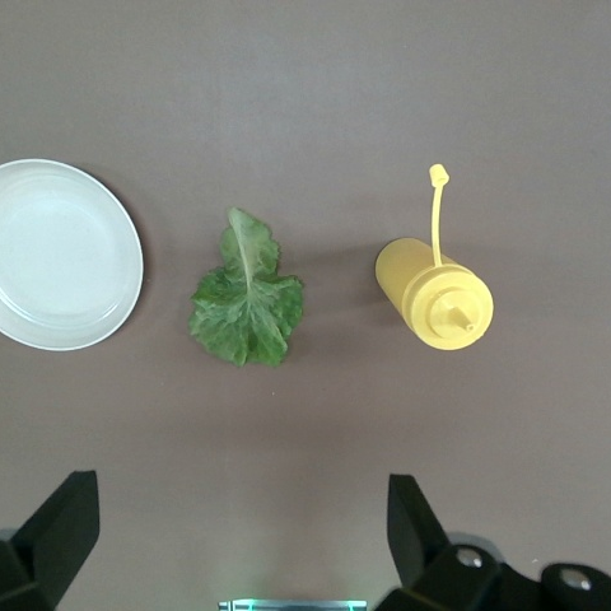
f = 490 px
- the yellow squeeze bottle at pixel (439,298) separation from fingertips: 9.4in
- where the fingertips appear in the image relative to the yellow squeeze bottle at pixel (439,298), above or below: below
